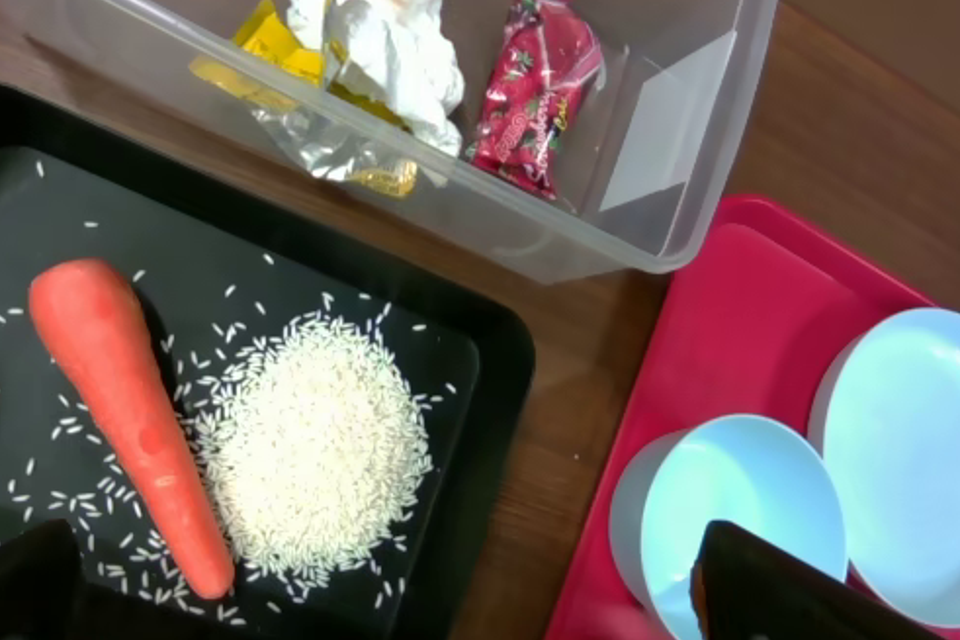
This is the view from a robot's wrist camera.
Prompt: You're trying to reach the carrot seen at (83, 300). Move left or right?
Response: Left!

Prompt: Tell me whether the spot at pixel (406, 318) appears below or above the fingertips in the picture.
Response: In the picture, the spot at pixel (406, 318) is above the fingertips.

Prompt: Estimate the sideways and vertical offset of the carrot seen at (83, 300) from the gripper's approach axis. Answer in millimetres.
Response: Move 120 mm left and 25 mm down.

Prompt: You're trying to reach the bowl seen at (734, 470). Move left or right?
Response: Right!

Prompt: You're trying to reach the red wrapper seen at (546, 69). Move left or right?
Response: Right!

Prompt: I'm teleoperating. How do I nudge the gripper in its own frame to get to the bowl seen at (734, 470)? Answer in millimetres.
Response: Shift 187 mm right, 149 mm down and 206 mm forward.

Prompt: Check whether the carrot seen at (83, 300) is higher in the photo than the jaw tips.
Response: Yes.

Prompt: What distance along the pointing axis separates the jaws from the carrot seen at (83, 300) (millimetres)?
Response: Around 153 mm forward.

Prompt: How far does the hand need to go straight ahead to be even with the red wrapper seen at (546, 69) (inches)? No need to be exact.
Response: Roughly 11 in.

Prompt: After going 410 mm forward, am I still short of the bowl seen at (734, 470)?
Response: No

